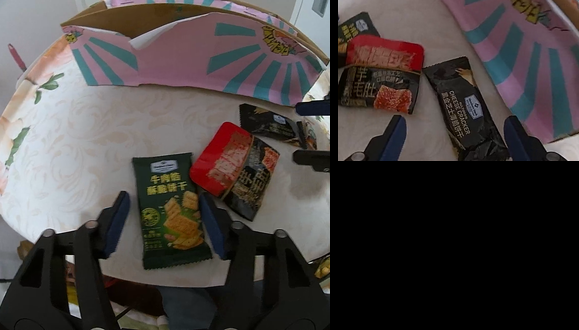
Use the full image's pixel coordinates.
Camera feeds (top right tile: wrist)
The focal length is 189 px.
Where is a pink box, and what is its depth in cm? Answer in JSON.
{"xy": [515, 33], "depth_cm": 12.0}
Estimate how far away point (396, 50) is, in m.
0.165
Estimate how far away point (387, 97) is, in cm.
14.2
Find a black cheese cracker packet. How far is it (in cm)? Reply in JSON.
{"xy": [469, 117], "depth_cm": 14.0}
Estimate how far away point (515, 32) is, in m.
0.120
